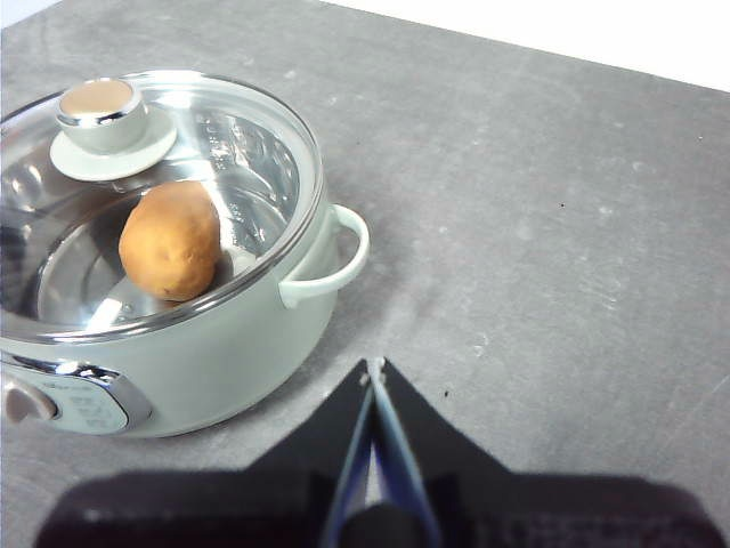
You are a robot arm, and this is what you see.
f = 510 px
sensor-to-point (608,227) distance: 487 millimeters
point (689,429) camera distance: 362 millimeters
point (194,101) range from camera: 384 millimeters
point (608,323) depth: 419 millimeters
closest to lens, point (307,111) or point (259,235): Point (259,235)
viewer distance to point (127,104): 280 millimeters
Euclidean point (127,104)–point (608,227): 414 millimeters
